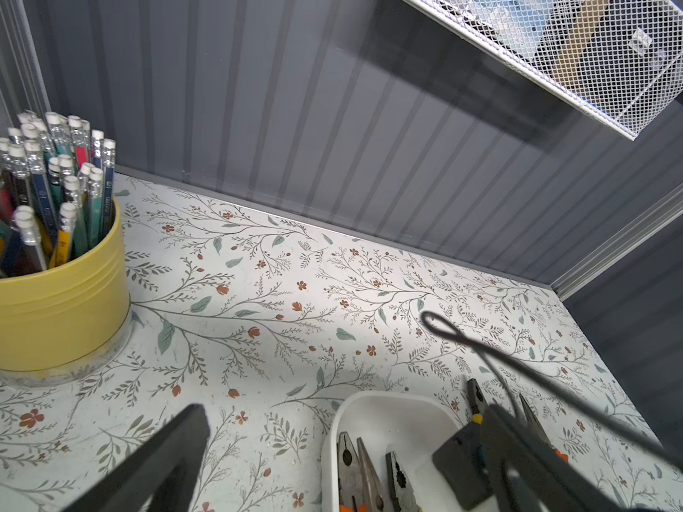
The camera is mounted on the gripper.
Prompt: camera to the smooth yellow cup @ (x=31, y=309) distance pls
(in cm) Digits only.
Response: 19.0

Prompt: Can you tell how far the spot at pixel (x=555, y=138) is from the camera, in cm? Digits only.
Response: 53.6

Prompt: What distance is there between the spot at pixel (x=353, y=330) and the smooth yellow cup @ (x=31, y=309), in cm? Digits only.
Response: 34.4

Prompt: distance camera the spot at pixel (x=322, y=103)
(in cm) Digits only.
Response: 46.4

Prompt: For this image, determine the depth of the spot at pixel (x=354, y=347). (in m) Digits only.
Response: 0.421

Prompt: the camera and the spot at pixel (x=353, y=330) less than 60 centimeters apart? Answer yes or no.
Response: yes

